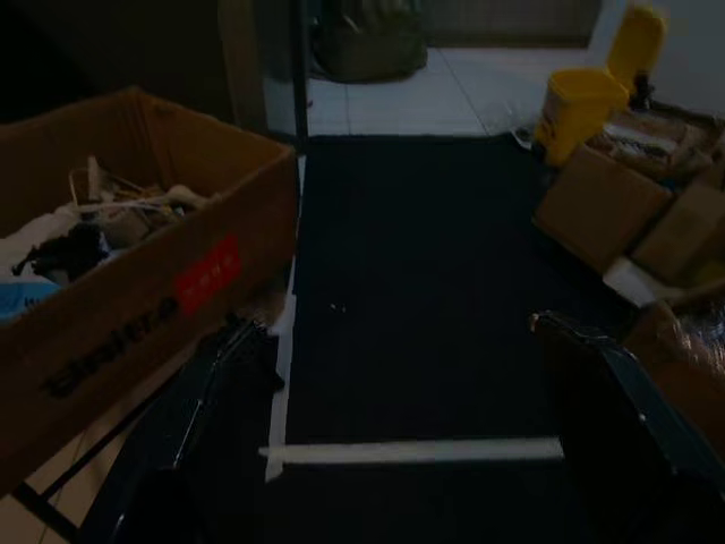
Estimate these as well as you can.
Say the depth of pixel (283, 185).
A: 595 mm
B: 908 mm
A
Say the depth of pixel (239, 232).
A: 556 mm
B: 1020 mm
A
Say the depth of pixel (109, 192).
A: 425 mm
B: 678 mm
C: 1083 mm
B
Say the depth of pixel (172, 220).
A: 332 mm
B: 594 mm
B
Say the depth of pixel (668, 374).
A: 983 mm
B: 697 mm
B
